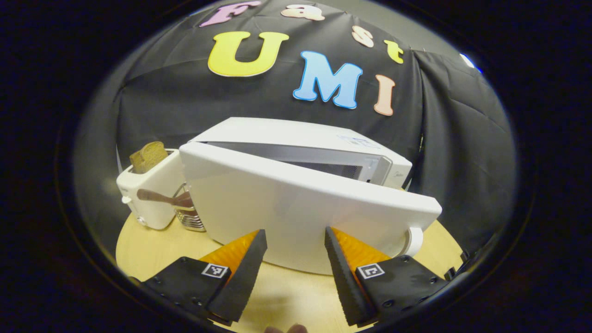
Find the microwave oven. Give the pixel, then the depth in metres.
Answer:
(323, 148), 0.228 metres

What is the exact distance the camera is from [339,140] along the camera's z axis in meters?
0.30

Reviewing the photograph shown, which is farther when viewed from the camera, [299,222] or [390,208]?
[299,222]

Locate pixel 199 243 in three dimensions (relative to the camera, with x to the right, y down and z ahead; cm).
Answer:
(-23.5, 20.8, 25.9)

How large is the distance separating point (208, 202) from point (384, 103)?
1.03 meters

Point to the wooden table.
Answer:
[296,291]

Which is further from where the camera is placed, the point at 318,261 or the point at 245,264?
the point at 318,261

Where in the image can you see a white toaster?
[153, 186]

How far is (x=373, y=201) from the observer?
0.12 m

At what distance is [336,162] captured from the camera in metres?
0.24

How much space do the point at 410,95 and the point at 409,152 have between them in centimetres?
49.3

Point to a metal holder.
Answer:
(188, 217)

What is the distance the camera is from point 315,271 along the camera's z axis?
0.753 feet

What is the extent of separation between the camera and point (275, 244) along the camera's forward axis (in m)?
0.20

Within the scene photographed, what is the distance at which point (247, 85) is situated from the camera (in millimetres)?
523

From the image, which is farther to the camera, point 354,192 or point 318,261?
point 318,261

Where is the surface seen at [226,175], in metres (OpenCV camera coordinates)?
(-0.074, 0.009, 0.147)

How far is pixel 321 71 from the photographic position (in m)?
0.58

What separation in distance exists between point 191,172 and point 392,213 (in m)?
0.25

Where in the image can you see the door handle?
(415,241)

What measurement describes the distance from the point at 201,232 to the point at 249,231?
0.712 feet

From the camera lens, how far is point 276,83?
0.57 m
